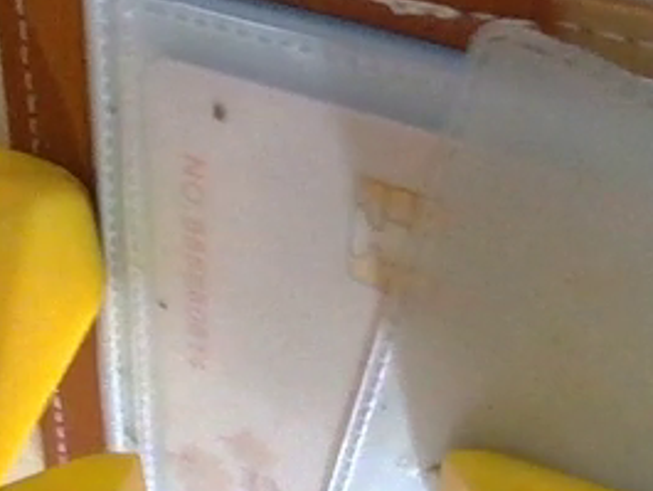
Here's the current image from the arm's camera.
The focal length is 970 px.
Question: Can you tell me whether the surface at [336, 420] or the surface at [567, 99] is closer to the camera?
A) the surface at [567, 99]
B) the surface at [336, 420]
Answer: A

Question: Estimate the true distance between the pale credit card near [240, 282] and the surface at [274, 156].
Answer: 1.6 centimetres

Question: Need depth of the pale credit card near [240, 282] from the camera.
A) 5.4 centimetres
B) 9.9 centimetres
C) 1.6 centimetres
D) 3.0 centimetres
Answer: B

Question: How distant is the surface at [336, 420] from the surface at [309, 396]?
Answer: 0.4 centimetres

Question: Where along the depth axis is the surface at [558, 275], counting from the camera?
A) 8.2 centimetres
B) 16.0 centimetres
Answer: A

